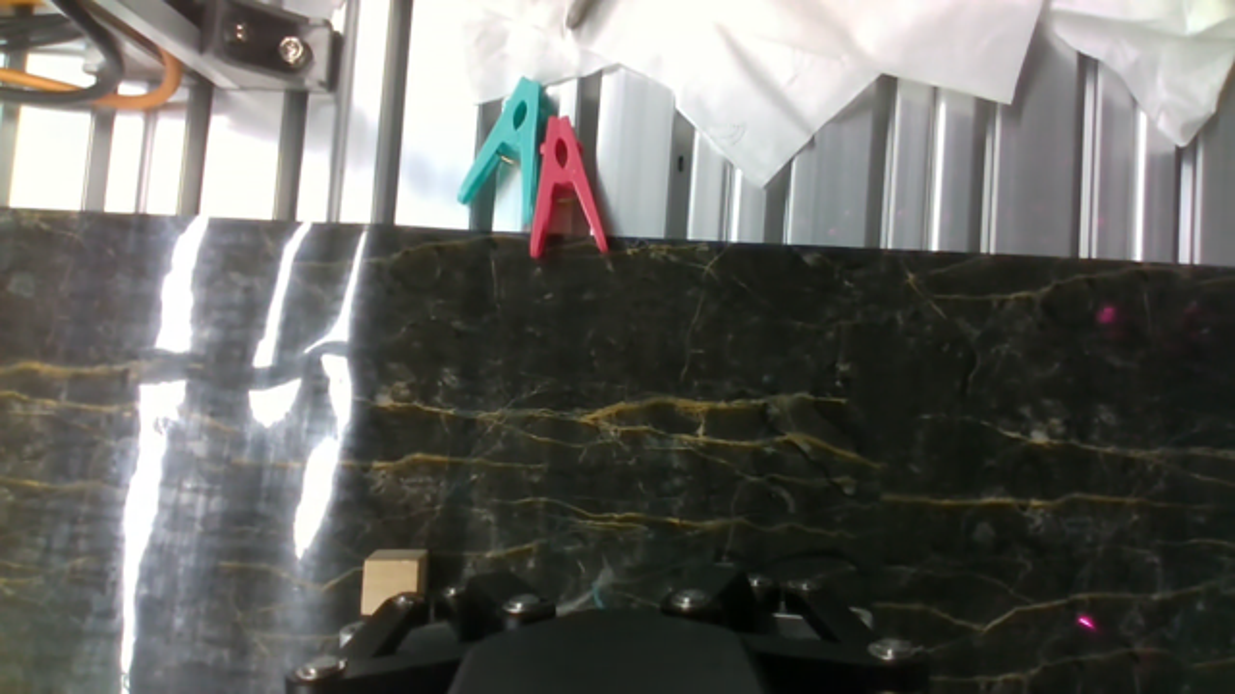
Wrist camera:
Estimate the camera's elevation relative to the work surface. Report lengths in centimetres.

34.6 cm.

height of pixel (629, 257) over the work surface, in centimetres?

0.0 cm.

